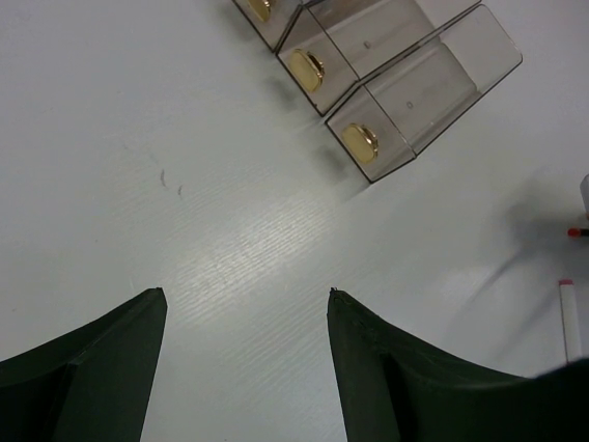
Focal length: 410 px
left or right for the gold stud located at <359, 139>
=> Right.
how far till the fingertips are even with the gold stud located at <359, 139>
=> Close to 226 mm.
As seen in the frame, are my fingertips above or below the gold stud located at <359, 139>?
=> The fingertips appear below the gold stud located at <359, 139> in the frame.
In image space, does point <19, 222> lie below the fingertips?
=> No.
